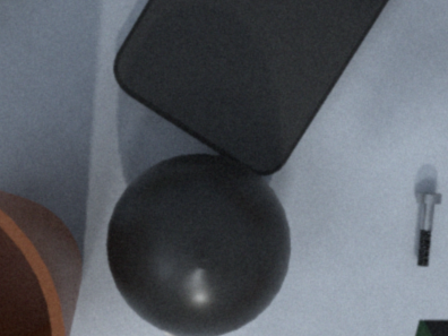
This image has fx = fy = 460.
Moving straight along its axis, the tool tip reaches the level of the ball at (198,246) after 2.2 cm.
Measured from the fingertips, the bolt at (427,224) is 12.2 cm away.
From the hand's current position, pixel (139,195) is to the left.
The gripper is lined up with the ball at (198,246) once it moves 0.2 cm to the right and 1.1 cm up.
